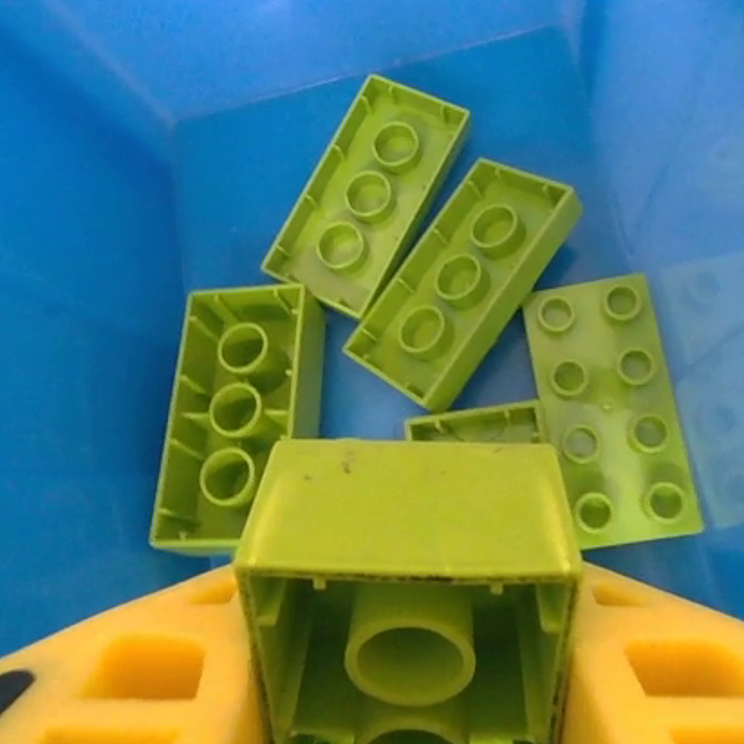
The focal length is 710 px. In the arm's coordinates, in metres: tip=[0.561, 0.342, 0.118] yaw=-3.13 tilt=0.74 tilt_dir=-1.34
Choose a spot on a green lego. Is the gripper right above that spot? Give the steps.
Green lego: pixel (410, 524)
Spot straight below the gripper: (423, 595)
Gap right in the image ~ 0.004 m
Gap up in the image ~ 0.009 m
Image right, in the arm's axes = (cos(yaw), sin(yaw)) = (cos(-3.13), sin(-3.13)) = (-1.000, -0.012)
Image up, in the arm's axes = (-sin(yaw), cos(yaw)) = (0.012, -1.000)
Move = gap right * image right + gap up * image up = 0.004 * (-1.000, -0.012) + 0.009 * (0.012, -1.000) = (-0.004, -0.009) m
New position = tip + move = (0.561, 0.342) + (-0.004, -0.009) = (0.557, 0.333) m
Distance to move = sqrt((-0.004)**2 + (-0.009)**2) = 0.010 m
Lined up (within 0.02 m)? 0.010 < 0.02, so yes
